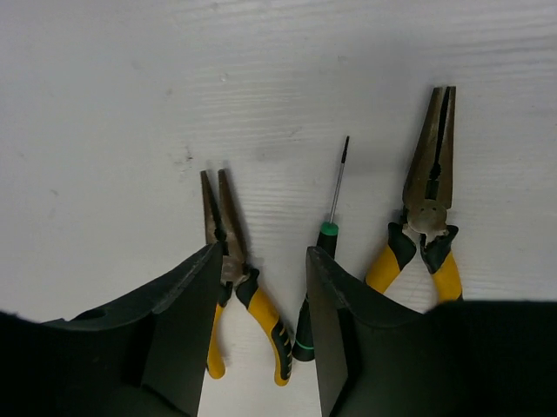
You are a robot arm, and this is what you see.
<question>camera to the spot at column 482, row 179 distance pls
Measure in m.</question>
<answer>0.16 meters</answer>
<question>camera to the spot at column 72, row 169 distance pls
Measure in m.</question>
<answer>0.20 meters</answer>
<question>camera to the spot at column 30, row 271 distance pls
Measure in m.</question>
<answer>0.25 meters</answer>
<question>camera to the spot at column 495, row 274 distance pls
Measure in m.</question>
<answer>0.19 meters</answer>
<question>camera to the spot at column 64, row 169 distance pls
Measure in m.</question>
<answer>0.20 meters</answer>
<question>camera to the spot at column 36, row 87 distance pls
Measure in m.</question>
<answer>0.18 meters</answer>
